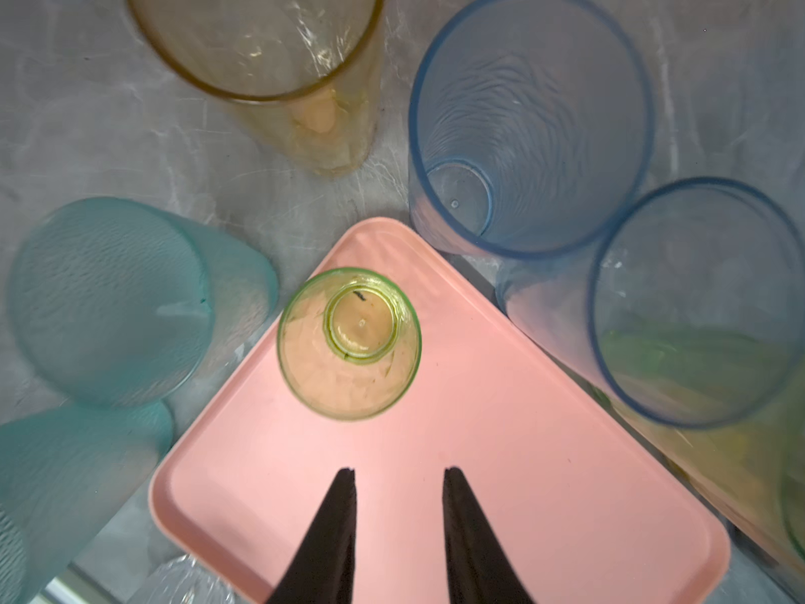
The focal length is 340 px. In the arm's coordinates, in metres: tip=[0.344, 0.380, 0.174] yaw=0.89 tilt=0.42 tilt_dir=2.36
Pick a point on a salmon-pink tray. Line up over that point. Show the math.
Salmon-pink tray: at (602, 529)
Spot straight below the gripper: (401, 394)
Gap right in the picture ≈ 0.165 m
Gap up in the picture ≈ -0.129 m
Picture right, in the arm's axes = (cos(yaw), sin(yaw)) = (cos(0.89), sin(0.89)) = (0.629, 0.777)
Picture up, in the arm's axes = (-sin(yaw), cos(yaw)) = (-0.777, 0.629)
Move = gap right · picture right + gap up · picture up = 0.165 · (0.629, 0.777) + (-0.129) · (-0.777, 0.629) = (0.204, 0.047) m
New position = tip + move = (0.344, 0.380) + (0.204, 0.047) = (0.548, 0.427) m
Length of the move = √(0.204² + 0.047²) = 0.209 m
Lined up to begin with (within 0.02 m)? 0.209 ≥ 0.02, so no
